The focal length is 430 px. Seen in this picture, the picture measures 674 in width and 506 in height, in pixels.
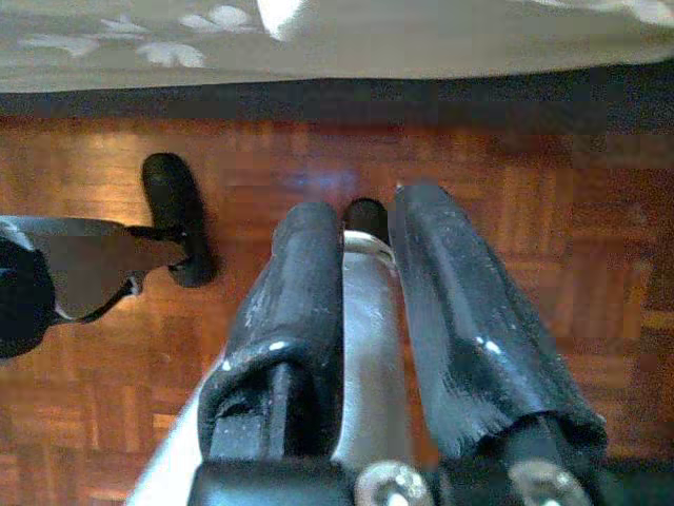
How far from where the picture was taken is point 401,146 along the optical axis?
2.074 ft

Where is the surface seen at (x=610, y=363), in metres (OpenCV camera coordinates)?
(0.459, 0.188, 0.686)

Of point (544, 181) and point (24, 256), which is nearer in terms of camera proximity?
point (24, 256)

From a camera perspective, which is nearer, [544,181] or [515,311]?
[515,311]

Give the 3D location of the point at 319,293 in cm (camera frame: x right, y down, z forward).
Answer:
(-0.2, 0.7, 6.3)

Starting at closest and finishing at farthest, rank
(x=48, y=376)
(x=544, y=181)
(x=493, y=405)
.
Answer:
(x=493, y=405)
(x=544, y=181)
(x=48, y=376)

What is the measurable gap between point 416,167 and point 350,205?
0.12m

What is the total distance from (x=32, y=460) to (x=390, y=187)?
84.1 centimetres

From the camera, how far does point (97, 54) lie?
0.33 metres

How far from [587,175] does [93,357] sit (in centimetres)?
87.4

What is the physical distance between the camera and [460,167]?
63.6 cm

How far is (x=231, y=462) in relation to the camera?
0.05 metres

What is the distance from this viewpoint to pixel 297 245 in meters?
0.07

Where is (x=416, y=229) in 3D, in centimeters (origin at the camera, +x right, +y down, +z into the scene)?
(1.6, -0.4, 8.0)

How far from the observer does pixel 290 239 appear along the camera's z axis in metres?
0.07

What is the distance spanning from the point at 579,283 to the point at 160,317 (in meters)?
0.69

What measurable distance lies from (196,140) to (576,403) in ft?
2.16

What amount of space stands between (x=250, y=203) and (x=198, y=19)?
1.338 feet

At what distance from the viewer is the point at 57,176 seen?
2.171ft

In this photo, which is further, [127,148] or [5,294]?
[127,148]

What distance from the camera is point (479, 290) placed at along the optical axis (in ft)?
0.21

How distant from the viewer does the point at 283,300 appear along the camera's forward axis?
0.06 meters

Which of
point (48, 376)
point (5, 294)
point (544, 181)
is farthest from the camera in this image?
point (48, 376)
